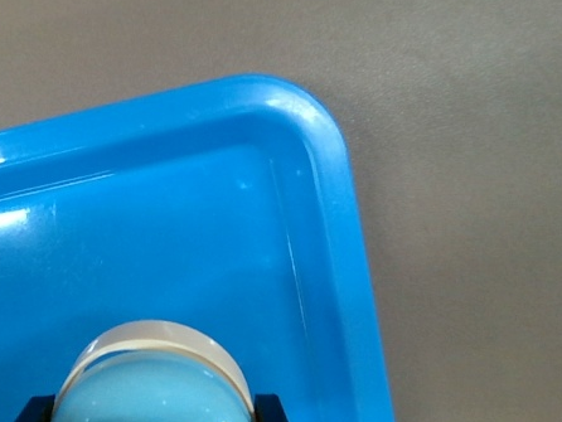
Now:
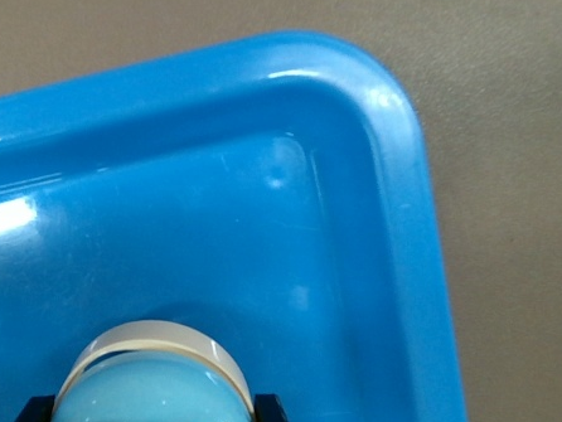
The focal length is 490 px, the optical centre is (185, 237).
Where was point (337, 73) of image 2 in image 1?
[284, 105]
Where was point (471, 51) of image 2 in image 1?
[393, 82]
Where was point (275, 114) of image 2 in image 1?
[240, 133]
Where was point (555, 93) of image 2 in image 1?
[456, 115]
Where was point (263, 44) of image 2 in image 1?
[229, 85]
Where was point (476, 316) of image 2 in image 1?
[401, 288]
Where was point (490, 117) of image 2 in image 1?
[408, 133]
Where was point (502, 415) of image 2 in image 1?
[421, 364]
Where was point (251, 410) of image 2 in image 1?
on the gripper
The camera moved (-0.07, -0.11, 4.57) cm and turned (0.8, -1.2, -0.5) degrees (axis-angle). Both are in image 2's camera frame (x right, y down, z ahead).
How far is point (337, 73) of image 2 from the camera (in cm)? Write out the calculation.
Match in image 1: (284, 105)
Lens distortion: small
Corrected for the turn = (284, 105) rotated by (-0.8, 1.2, 0.5) degrees = (295, 113)
Shift in x = 295 - 337 = -42 px
Pixels from centre = 295 - 185 = 110 px
Depth = (focal length * move right - pixels from centre * move ahead) / shift = (490 * (-0.07) - 110 * 4.57) / (-42) = (-34.3 - 502.7) / (-42) = -537 / (-42) = 12.8 cm
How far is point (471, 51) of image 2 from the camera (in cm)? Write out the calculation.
Match in image 1: (393, 82)
Lens distortion: small
Corrected for the turn = (393, 82) rotated by (-0.8, 1.2, 0.5) degrees = (406, 90)
Shift in x = 406 - 471 = -65 px
Pixels from centre = 406 - 185 = 221 px
Depth = (focal length * move right - pixels from centre * move ahead) / shift = (490 * (-0.07) - 221 * 4.57) / (-65) = (-34.3 - 1009.97) / (-65) = -1044.27 / (-65) = 16.1 cm
